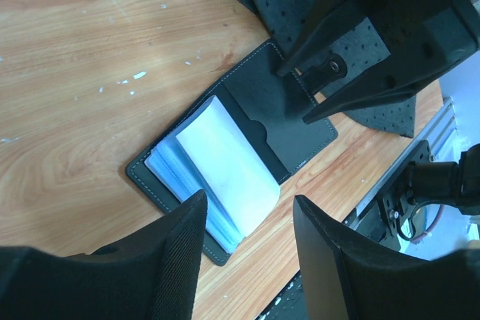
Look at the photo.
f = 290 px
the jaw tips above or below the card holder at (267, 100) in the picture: below
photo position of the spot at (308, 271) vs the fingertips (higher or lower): lower
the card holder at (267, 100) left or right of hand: right
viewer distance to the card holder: 24.0 centimetres
